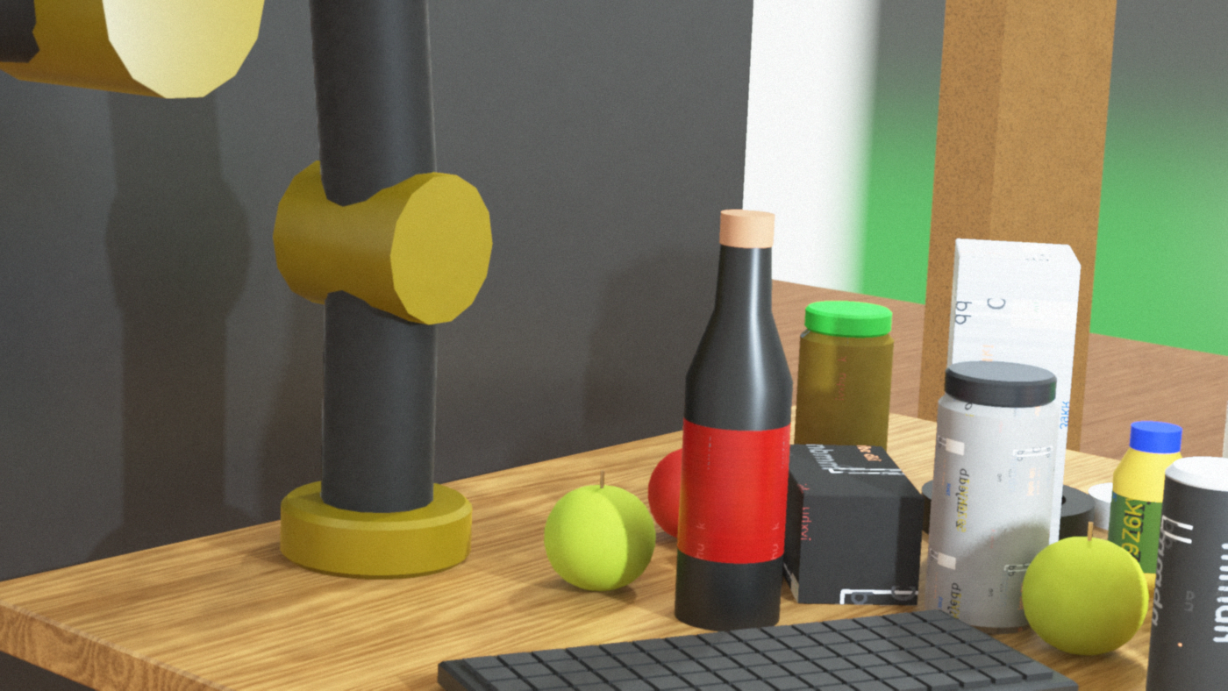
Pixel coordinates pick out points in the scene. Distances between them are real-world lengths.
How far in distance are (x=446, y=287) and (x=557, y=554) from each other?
16.9 cm

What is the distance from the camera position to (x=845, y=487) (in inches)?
53.08

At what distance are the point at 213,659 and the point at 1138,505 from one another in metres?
0.554

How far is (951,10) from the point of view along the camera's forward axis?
4.427m

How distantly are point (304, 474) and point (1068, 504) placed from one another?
529 mm

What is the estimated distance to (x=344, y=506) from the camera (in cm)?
136.9

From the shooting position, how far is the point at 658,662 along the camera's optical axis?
46.35 inches

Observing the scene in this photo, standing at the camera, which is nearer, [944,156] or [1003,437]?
[1003,437]

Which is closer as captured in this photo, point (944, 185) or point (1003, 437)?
point (1003, 437)

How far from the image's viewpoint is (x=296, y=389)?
1.606 meters

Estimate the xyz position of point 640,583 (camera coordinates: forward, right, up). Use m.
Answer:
(1.367, 0.016, -0.141)

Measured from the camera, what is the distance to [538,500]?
5.078ft

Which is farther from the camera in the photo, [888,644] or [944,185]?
[944,185]

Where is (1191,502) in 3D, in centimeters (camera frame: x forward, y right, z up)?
(112.0, 28.1, -7.6)

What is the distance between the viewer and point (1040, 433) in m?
1.277

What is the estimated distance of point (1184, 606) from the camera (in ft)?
3.705

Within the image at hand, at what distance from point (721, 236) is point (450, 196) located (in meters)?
0.172
